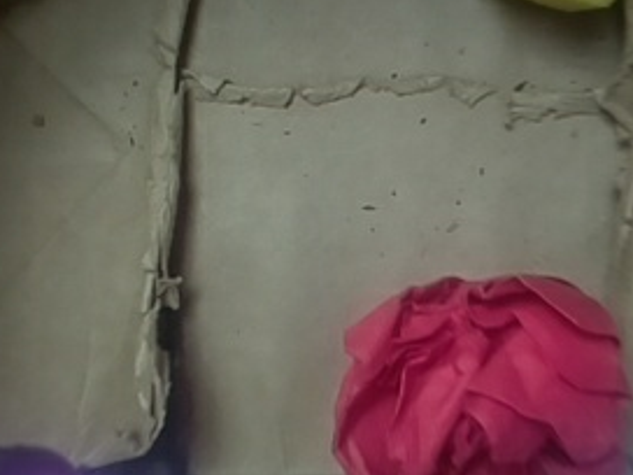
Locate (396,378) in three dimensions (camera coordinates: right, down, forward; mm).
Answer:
(16, 29, 157)

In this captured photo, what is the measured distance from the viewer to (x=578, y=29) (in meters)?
0.175

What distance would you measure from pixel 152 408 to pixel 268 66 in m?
0.082

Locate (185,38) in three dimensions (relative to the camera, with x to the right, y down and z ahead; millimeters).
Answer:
(-32, -48, 184)

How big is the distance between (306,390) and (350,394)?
1.16 inches

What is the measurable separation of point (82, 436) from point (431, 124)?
0.109m

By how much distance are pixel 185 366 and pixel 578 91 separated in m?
0.113

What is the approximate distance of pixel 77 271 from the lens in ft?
0.608

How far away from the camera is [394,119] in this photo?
18.1 cm

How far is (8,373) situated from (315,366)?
7.4 centimetres

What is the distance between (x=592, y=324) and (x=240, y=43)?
0.102m

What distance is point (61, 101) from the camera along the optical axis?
0.614 ft

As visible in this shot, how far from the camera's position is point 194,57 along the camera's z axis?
7.25 inches

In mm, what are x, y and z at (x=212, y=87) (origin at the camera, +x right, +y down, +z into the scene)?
(-25, -35, 182)

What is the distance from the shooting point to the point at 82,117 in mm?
186

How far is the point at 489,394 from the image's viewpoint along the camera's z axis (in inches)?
5.45

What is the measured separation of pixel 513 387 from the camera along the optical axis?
5.45 inches

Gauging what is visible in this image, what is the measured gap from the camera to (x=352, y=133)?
0.597 ft
